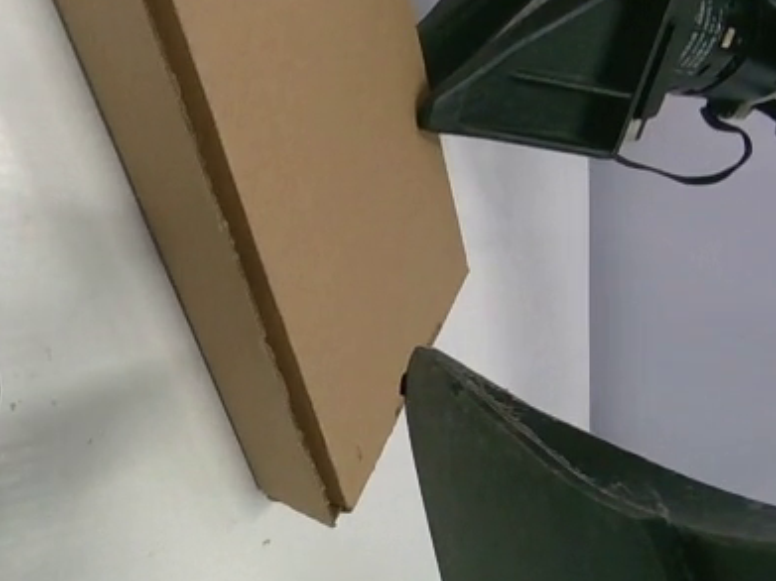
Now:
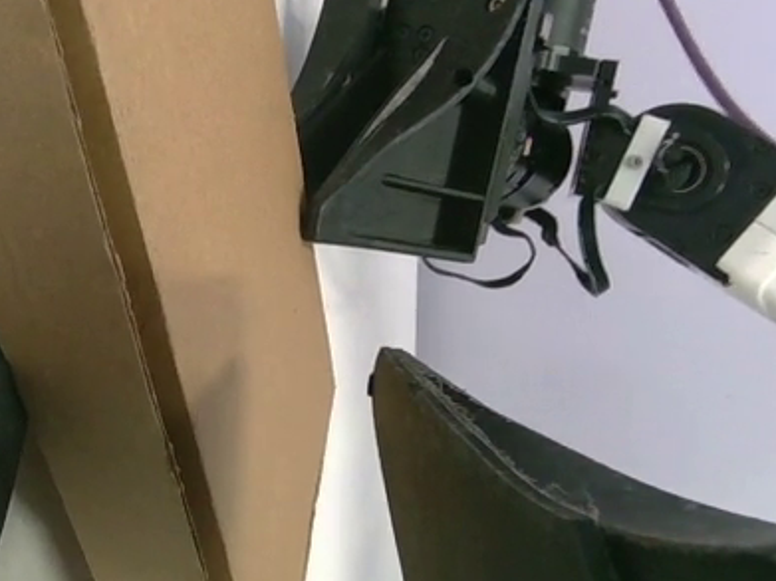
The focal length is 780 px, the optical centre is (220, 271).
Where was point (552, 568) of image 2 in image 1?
on the gripper
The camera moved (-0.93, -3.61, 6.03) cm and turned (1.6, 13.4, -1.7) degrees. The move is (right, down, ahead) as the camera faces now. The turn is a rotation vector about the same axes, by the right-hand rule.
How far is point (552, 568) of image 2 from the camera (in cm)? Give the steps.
Match in image 1: it moves with the camera, so can't triangulate
Depth by eye ~ 7.0 cm
